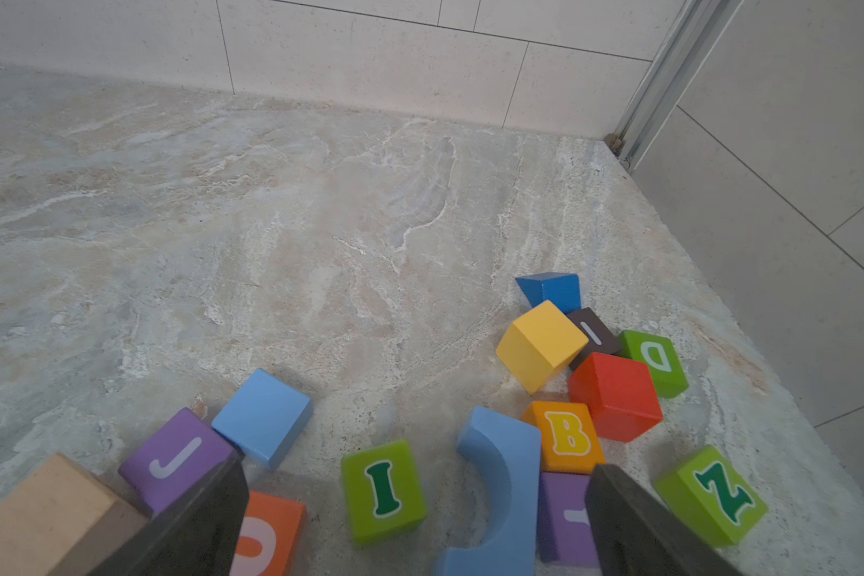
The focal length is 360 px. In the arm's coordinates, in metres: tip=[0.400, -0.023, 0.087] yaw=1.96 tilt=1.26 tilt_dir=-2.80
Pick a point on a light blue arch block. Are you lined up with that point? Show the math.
Light blue arch block: at (499, 484)
Spot straight below the gripper: (395, 532)
Error right in the picture: about 0.042 m
Error up in the picture: about 0.017 m
Picture right, in the arm's axes = (cos(yaw), sin(yaw)) = (cos(1.96), sin(1.96)) = (-0.379, 0.925)
Picture up, in the arm's axes = (-sin(yaw), cos(yaw)) = (-0.925, -0.379)
Move = error right * picture right + error up * picture up = 0.042 * (-0.379, 0.925) + 0.017 * (-0.925, -0.379) = (-0.032, 0.032) m
Target = tip + move = (0.400, -0.023) + (-0.032, 0.032) = (0.368, 0.009) m
Distance to move = sqrt((-0.032)^2 + 0.032^2) = 0.045 m
Lined up (within 0.02 m)? 0.045 >= 0.02, so no
